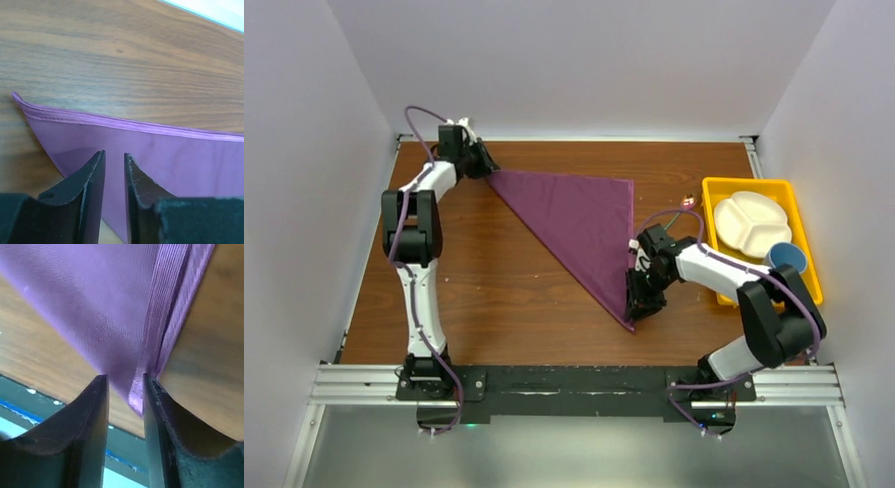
Input: Estimate the distance that separates the napkin at <64, 248> and the surface at <86, 271>.
Output: Roughly 0.011 meters in a straight line.
Input: Estimate the distance that separates the surface at <81, 345> and the surface at <108, 457>.
Output: Roughly 0.181 meters in a straight line.
Input: Estimate the distance that separates the surface at <202, 250> and the surface at <78, 247>.
Output: Roughly 0.042 meters in a straight line.
Input: Estimate the distance that separates the surface at <162, 315> and the surface at <186, 366>.
Output: Roughly 0.036 meters in a straight line.
